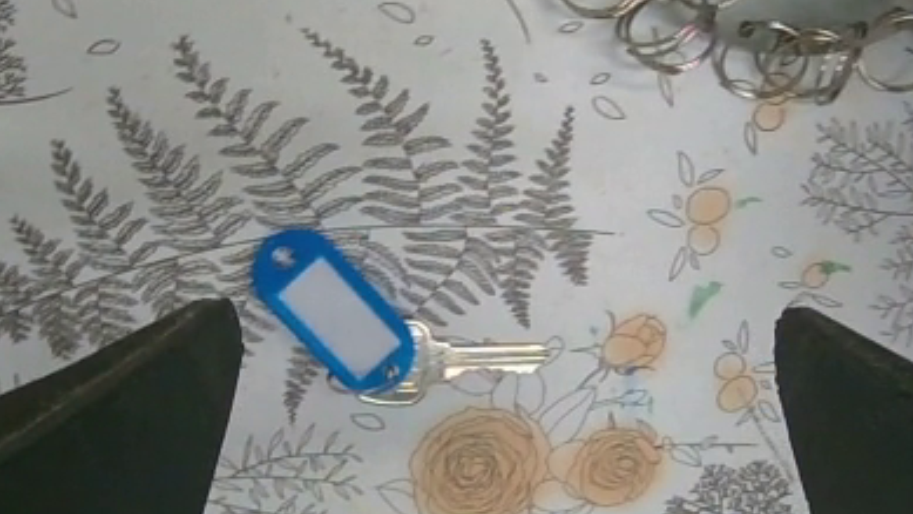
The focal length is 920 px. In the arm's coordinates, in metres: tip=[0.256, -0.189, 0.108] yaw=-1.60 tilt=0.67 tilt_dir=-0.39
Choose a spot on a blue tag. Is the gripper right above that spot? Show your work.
Blue tag: at (308, 282)
Going straight down, the gripper lands at: (410, 198)
Error right in the picture ≈ -0.026 m
Error up in the picture ≈ -0.019 m
Picture right, in the arm's axes = (cos(yaw), sin(yaw)) = (cos(-1.60), sin(-1.60)) = (-0.029, -1.000)
Picture up, in the arm's axes = (-sin(yaw), cos(yaw)) = (1.000, -0.029)
Move = error right * picture right + error up * picture up = -0.026 * (-0.029, -1.000) + (-0.019) * (1.000, -0.029) = (-0.018, 0.027) m
Target = tip + move = (0.256, -0.189) + (-0.018, 0.027) = (0.238, -0.162) m
Distance to move = sqrt((-0.018)^2 + 0.027^2) = 0.032 m
Lined up (within 0.02 m)? 0.032 >= 0.02, so no
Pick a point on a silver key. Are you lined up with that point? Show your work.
Silver key: at (440, 360)
Going straight down, the gripper lands at: (410, 198)
Error right in the picture ≈ 0.007 m
Error up in the picture ≈ -0.046 m
Picture right, in the arm's axes = (cos(yaw), sin(yaw)) = (cos(-1.60), sin(-1.60)) = (-0.029, -1.000)
Picture up, in the arm's axes = (-sin(yaw), cos(yaw)) = (1.000, -0.029)
Move = error right * picture right + error up * picture up = 0.007 * (-0.029, -1.000) + (-0.046) * (1.000, -0.029) = (-0.046, -0.006) m
Target = tip + move = (0.256, -0.189) + (-0.046, -0.006) = (0.210, -0.195) m
Distance to move = sqrt((-0.046)^2 + (-0.006)^2) = 0.046 m
Lined up (within 0.02 m)? 0.046 >= 0.02, so no
